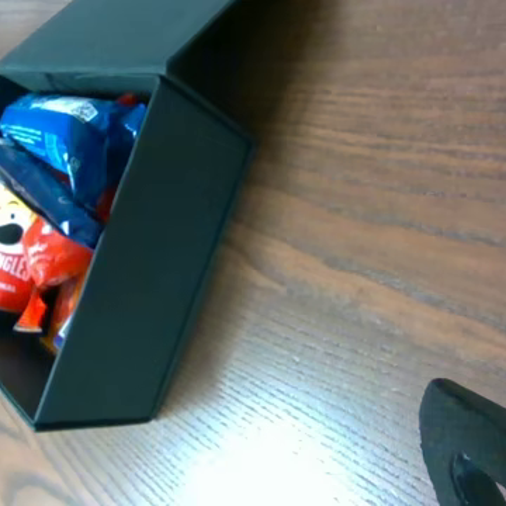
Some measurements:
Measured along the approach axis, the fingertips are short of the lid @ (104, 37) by 9.1 in.
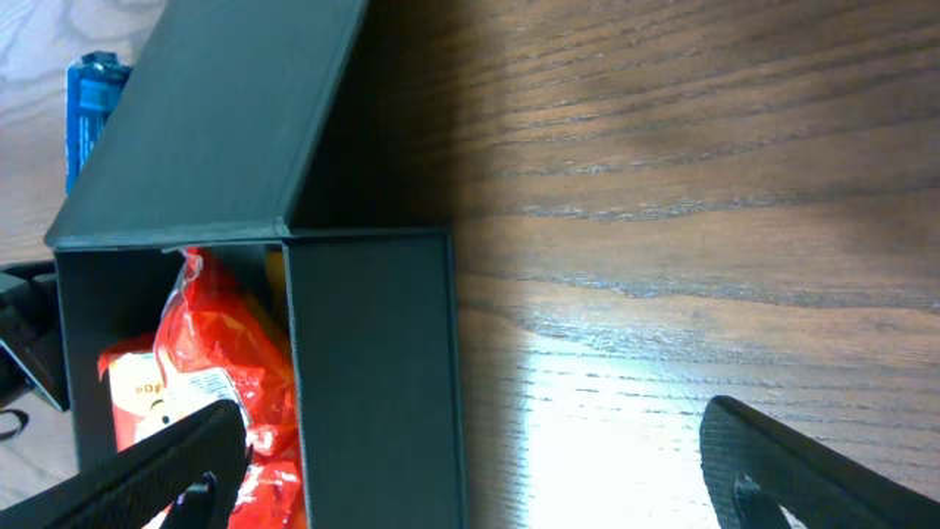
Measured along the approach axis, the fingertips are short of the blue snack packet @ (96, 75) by 10.1 in.
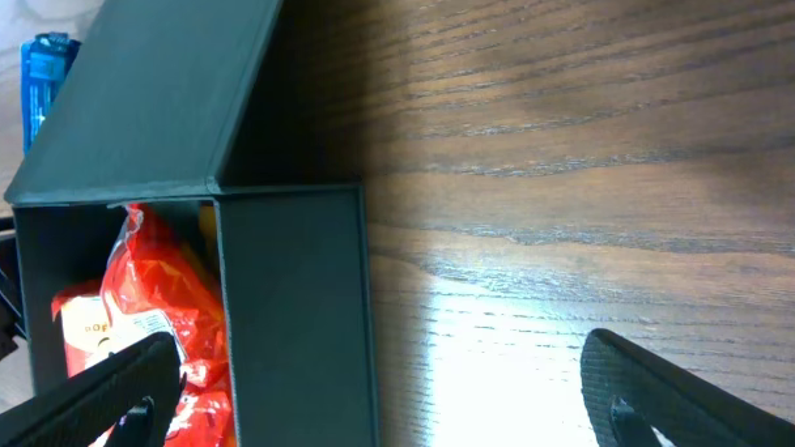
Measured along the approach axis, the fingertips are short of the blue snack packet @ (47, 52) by 10.2 in.
